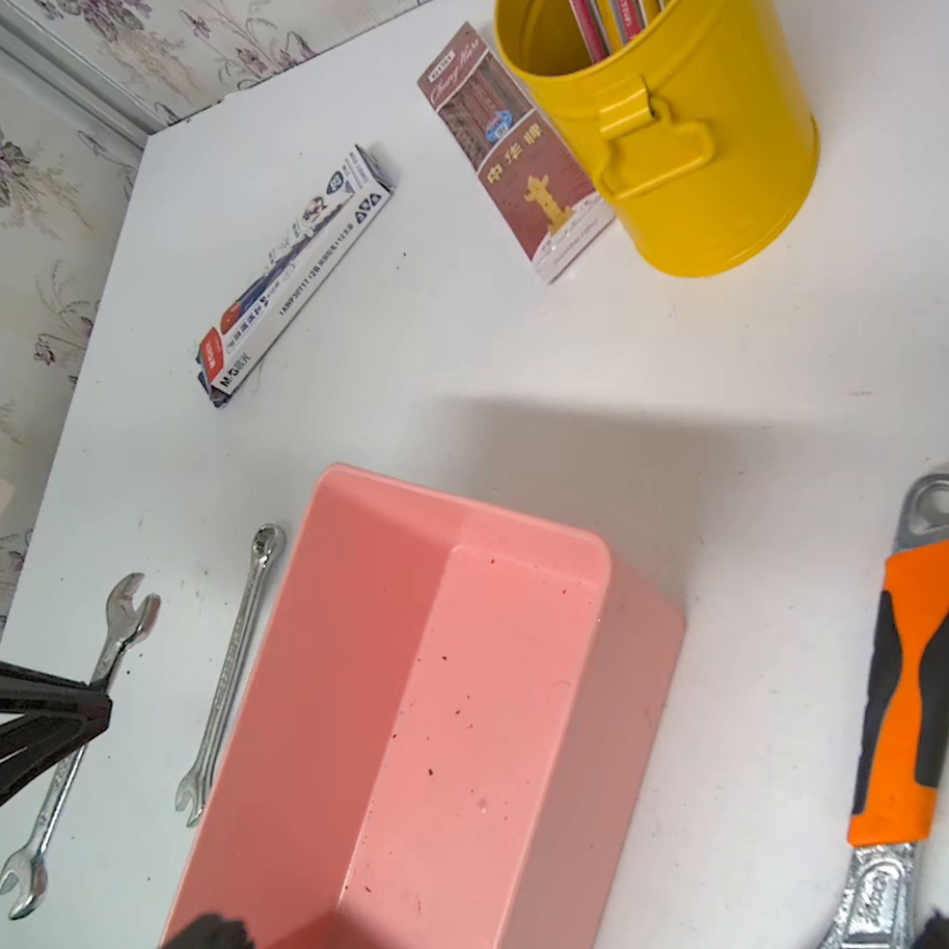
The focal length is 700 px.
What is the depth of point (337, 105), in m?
0.520
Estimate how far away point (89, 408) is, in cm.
62.9
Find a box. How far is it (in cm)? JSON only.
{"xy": [430, 770], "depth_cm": 33.3}
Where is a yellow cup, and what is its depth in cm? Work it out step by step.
Position in the image: (686, 121)
Opposite edges: (556, 127), (786, 48)
Size in the image = sqrt((786 - 556)^2 + (127 - 48)^2) = 243 px
True size: about 9.0 cm
Distance = focal length * true size / size in the image = 700 * 9.0 / 243 = 25.9 cm
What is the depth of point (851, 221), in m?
0.292
